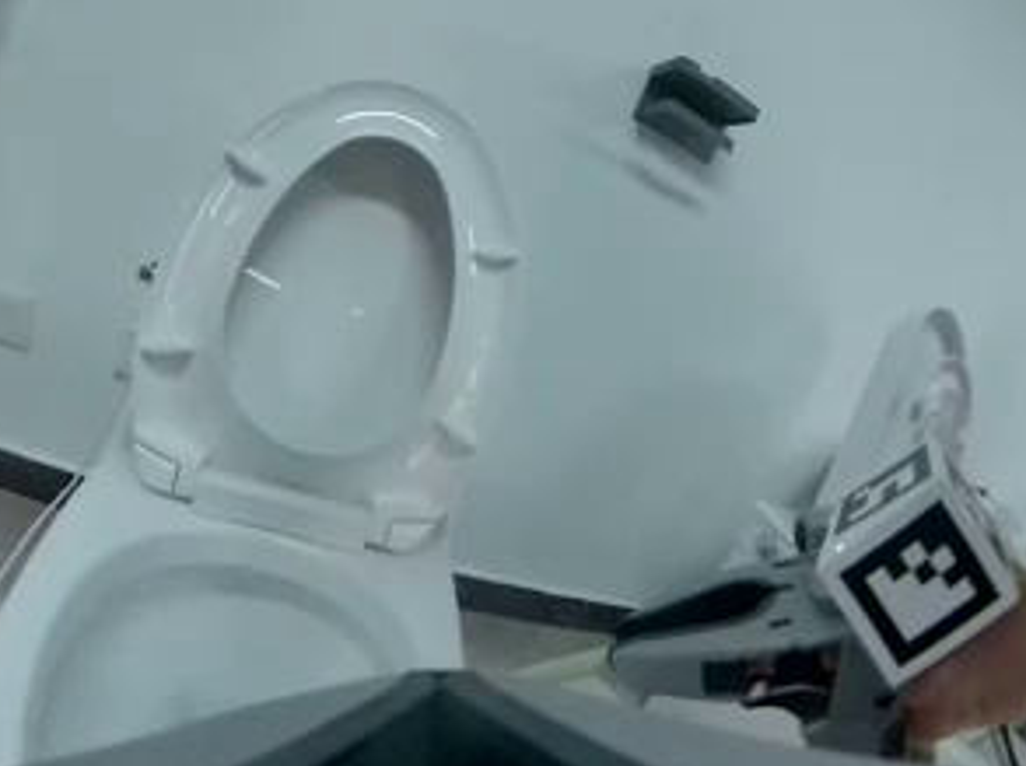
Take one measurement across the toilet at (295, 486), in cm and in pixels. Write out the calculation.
Physical span: about 37.4 cm
Edge pixels: (124, 405), (447, 558)
Apparent span = sqrt((447 - 124)^2 + (558 - 405)^2) = 357 px
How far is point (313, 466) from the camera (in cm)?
50.9
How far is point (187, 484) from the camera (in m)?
0.473
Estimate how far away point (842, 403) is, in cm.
109.3
